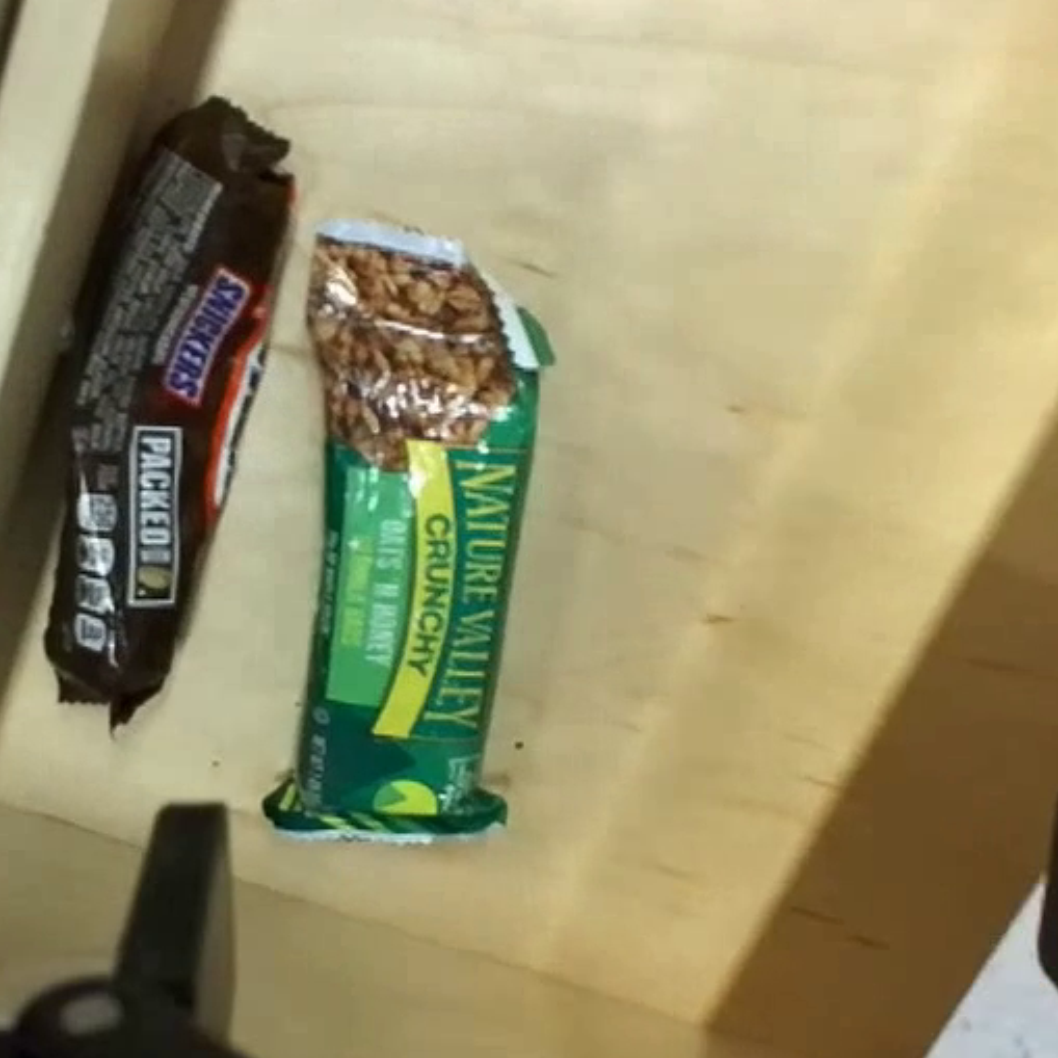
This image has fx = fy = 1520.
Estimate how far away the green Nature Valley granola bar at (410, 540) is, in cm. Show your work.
Actual size ≈ 13.2 cm
Endpoints: (385, 837), (436, 237)
Size in pixels = √((436 - 385)² + (837 - 237)²) = 602 px
Distance = focal length × actual size / size in pixels = 1520 × 13.2 / 602 = 33.3 cm
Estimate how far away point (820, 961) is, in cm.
38.2
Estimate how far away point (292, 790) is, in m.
0.353
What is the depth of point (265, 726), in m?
0.357
